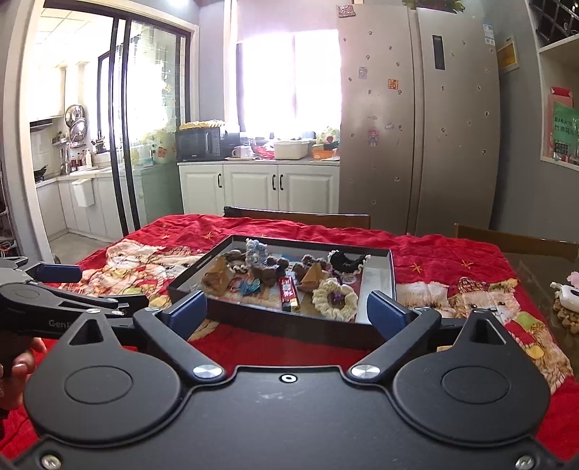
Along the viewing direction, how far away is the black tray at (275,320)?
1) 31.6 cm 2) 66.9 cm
1
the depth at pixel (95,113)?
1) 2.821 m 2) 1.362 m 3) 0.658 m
1
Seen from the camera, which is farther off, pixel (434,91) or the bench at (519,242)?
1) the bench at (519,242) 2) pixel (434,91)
2
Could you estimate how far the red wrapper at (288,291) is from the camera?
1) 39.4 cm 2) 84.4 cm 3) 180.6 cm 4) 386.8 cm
1
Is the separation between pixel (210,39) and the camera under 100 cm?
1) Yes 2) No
2
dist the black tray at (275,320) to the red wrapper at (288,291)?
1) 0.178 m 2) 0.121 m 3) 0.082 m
3
